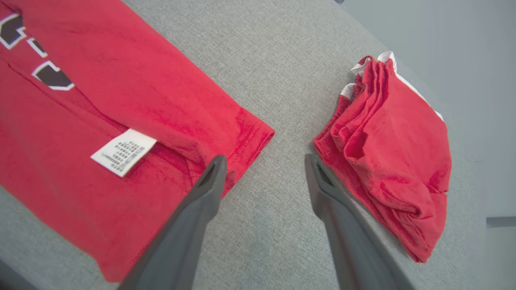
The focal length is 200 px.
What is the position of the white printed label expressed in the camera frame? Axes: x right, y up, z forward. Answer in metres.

(-0.088, -0.007, 0.127)

